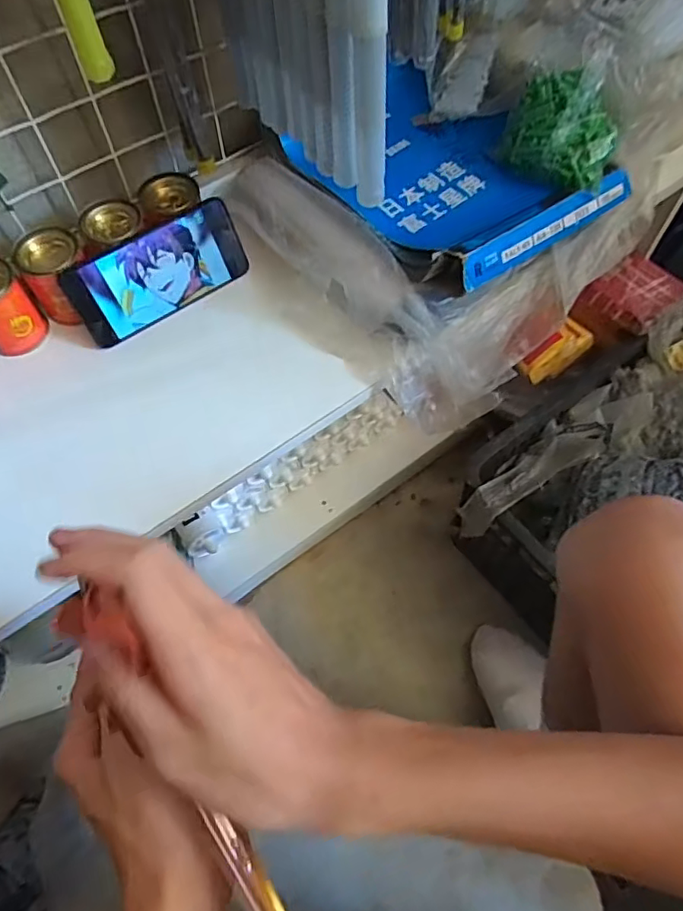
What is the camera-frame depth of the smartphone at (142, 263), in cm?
51.8
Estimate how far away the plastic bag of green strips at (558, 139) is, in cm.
52.2
